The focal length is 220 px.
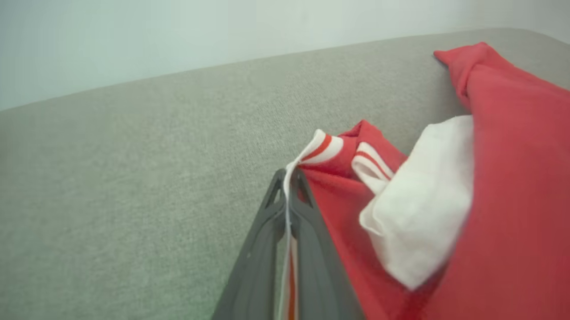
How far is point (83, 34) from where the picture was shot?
335 millimetres

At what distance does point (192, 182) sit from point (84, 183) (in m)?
0.083

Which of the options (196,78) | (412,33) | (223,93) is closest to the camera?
(223,93)

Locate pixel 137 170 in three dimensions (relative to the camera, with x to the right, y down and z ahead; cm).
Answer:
(-11.2, 0.0, 15.9)

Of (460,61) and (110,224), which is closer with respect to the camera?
(110,224)

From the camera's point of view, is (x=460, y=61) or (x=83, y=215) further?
(x=460, y=61)

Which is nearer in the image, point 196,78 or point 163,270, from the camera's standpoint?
point 163,270

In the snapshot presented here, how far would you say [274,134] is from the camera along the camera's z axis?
17.9cm

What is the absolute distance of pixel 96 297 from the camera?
0.109 m

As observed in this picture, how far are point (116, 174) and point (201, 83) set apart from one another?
133mm

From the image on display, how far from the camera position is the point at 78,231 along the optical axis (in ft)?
0.430

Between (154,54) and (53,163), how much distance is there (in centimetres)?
31.2

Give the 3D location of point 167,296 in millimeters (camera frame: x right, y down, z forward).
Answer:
(-62, 66, 110)

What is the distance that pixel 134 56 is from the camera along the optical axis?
15.07 inches

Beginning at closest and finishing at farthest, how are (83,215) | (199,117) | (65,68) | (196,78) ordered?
(83,215) → (199,117) → (196,78) → (65,68)

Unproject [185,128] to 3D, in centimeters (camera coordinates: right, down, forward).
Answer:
(-8.8, -3.8, 18.8)

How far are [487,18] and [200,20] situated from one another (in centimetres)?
72.8

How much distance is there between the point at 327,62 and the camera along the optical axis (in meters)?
0.267

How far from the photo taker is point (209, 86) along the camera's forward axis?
0.761 ft

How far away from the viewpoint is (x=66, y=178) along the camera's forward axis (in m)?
0.158

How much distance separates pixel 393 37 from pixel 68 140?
63.3 centimetres

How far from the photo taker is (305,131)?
7.09 inches

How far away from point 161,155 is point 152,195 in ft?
0.124
